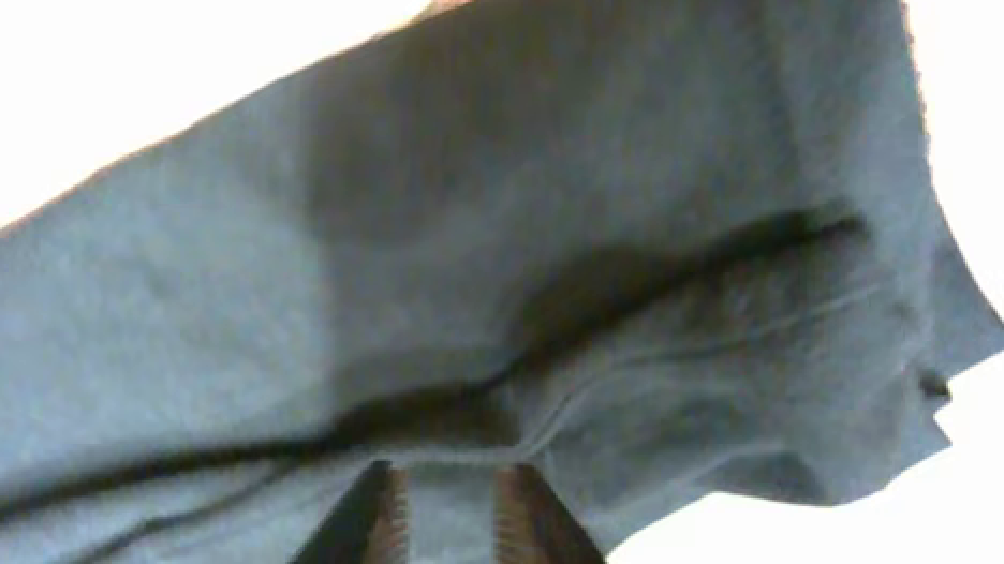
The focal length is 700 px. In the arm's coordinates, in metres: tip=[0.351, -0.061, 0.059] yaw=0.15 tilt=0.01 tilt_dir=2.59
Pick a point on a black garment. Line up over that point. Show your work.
Black garment: at (552, 243)
Where the gripper would land: (453, 287)
Gap right in the image ≈ 0.021 m
Gap up in the image ≈ 0.011 m
Image right, in the arm's axes = (cos(yaw), sin(yaw)) = (cos(0.15), sin(0.15)) = (0.989, 0.149)
Image up, in the arm's axes = (-sin(yaw), cos(yaw)) = (-0.149, 0.989)
Move = gap right × image right + gap up × image up = 0.021 × (0.989, 0.149) + 0.011 × (-0.149, 0.989) = (0.019, 0.014) m
New position = tip + move = (0.351, -0.061) + (0.019, 0.014) = (0.370, -0.047) m
Distance to move = √(0.019² + 0.014²) = 0.024 m
Lined up before moving (within 0.02 m)? 0.024 ≥ 0.02, so no
